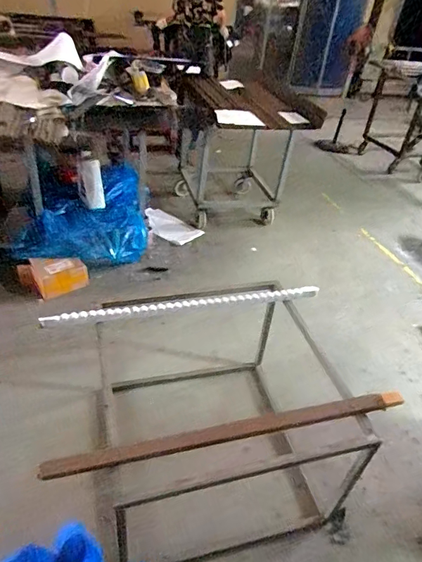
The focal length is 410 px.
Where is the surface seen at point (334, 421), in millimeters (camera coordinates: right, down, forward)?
(320, 364, 1057)

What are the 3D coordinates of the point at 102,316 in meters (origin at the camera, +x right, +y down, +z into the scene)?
(-0.336, 0.109, 1.266)

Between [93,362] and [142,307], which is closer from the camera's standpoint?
[142,307]

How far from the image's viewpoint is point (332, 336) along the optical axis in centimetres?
192.3

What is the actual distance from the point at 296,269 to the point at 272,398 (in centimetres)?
88.9

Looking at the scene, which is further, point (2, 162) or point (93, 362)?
point (2, 162)

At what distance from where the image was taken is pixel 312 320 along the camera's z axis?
1978 mm

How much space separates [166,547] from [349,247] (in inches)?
76.76

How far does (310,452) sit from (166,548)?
573 mm

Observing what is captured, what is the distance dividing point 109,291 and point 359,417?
1319mm

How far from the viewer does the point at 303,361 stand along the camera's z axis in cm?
172.1

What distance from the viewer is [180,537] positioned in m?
1.23

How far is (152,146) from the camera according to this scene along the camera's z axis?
280.4 centimetres

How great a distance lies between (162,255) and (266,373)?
3.340ft

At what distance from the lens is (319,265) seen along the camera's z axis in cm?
238.7

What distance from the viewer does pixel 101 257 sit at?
2.08 m

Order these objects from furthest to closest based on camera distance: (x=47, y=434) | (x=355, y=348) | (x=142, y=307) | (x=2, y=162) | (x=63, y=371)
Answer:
(x=2, y=162)
(x=355, y=348)
(x=63, y=371)
(x=47, y=434)
(x=142, y=307)

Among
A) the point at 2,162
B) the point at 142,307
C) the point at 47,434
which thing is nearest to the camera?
the point at 142,307

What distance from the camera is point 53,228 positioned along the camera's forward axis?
80.58 inches

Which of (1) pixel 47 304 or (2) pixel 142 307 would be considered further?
(1) pixel 47 304

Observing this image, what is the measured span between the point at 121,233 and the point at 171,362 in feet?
2.43

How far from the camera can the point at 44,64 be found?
6.425 feet

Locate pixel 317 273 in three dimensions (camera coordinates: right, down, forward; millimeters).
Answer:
(609, -42, 2323)
